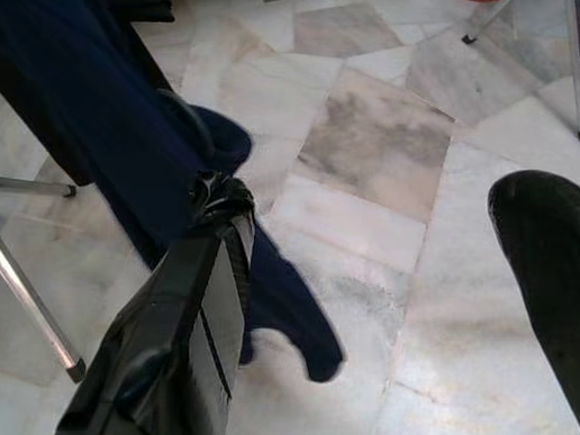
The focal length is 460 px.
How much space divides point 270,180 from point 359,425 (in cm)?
50.2

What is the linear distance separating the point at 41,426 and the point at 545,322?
2.931 ft

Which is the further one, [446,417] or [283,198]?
[283,198]

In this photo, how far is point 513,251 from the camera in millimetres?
91

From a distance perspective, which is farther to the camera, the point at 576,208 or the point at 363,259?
the point at 363,259

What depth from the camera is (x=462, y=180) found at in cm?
89.0

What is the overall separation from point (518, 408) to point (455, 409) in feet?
0.293

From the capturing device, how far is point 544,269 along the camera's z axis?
8.0cm

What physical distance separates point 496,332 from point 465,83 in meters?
0.588

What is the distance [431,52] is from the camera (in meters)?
1.111

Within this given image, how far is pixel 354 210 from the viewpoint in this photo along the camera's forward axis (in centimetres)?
89.2

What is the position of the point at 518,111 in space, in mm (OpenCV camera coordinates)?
(496, -229, 963)

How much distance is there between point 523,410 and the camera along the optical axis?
0.658 m

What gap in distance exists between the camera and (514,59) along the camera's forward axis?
105.6cm

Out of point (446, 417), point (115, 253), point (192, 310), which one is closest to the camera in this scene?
point (192, 310)

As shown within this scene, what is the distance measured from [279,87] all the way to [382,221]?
1.551 feet

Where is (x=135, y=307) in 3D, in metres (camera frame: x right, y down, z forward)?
(-0.021, 0.012, 0.064)

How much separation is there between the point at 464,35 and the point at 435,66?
0.436 feet

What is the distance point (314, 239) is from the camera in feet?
2.858

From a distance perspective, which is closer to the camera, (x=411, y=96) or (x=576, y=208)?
(x=576, y=208)

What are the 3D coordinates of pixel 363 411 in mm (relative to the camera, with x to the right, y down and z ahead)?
(111, 293, 693)

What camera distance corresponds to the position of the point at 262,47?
4.048 ft

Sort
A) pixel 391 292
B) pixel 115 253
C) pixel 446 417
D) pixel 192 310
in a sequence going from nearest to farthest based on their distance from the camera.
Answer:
pixel 192 310 < pixel 446 417 < pixel 391 292 < pixel 115 253
